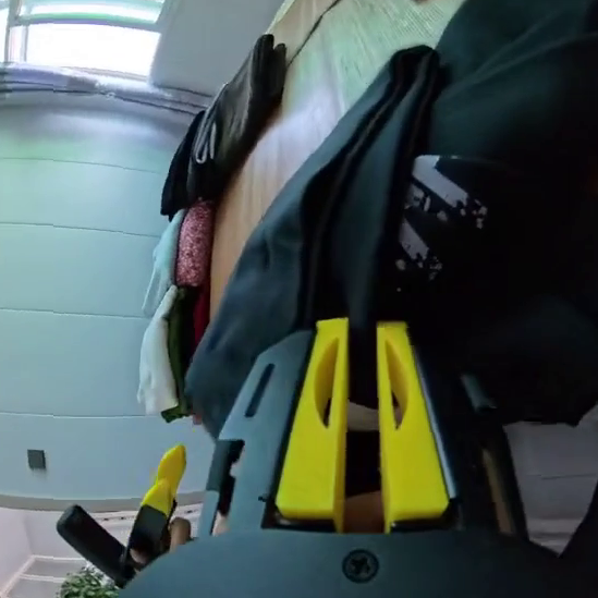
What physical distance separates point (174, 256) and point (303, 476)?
115.8 centimetres

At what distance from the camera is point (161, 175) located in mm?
2281

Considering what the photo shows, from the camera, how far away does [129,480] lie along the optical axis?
58.51 inches

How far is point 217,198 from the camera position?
3.795 feet

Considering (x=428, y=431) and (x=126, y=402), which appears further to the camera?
(x=126, y=402)

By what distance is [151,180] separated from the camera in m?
2.236

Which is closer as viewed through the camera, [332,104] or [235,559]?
[235,559]

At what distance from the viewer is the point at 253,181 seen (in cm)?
74.3

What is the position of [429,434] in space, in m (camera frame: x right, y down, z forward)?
(0.032, 0.034, 0.066)

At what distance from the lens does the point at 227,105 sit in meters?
0.908

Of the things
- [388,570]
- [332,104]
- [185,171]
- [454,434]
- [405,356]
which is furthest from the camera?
[185,171]

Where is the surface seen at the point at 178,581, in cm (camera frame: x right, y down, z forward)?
(-2.7, 5.1, 4.1)

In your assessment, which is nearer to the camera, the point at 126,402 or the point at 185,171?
the point at 185,171

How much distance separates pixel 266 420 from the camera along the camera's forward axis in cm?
7.9

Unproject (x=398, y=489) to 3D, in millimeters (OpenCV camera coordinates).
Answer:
(20, 42, 56)

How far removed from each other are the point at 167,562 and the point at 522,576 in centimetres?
6.8

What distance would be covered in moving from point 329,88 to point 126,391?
6.112ft

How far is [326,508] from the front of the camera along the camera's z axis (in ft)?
0.181

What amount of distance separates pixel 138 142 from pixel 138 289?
1307mm

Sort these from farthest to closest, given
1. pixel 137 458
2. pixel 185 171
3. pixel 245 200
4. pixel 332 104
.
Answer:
pixel 137 458 > pixel 185 171 > pixel 245 200 > pixel 332 104

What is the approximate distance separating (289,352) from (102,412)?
78.45 inches

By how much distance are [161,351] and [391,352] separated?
0.992 metres

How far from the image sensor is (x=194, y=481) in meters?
1.597
